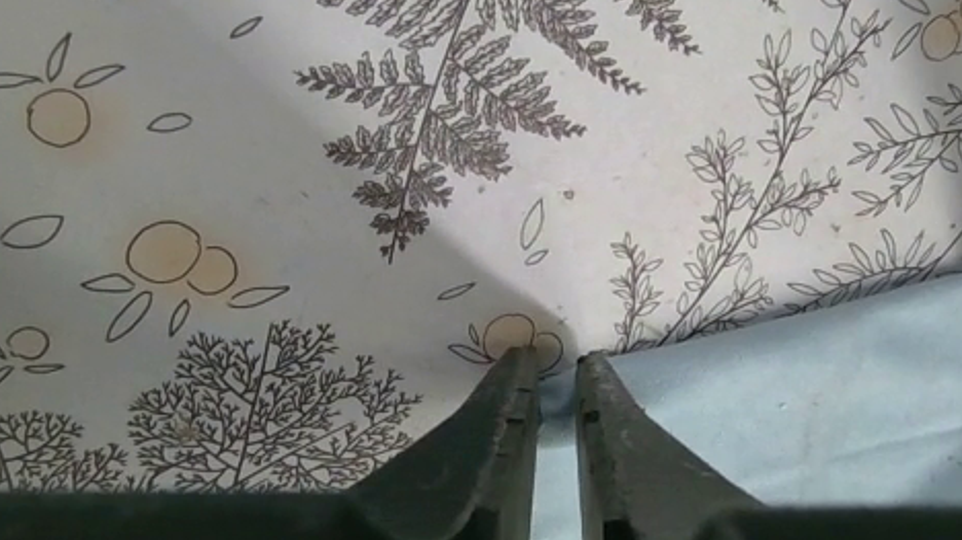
the pale blue cloth seen at (901, 395) less than 8 in from the end effector fingertips
A. No
B. Yes
-> B. Yes
